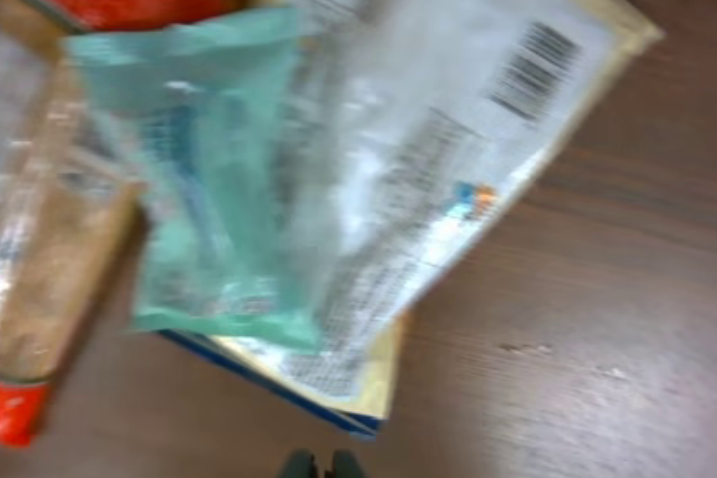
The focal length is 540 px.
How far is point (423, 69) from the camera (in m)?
0.19
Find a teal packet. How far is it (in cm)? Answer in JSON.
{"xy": [207, 182], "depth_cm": 19.9}
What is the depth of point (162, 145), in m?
0.20
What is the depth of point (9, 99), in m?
0.21
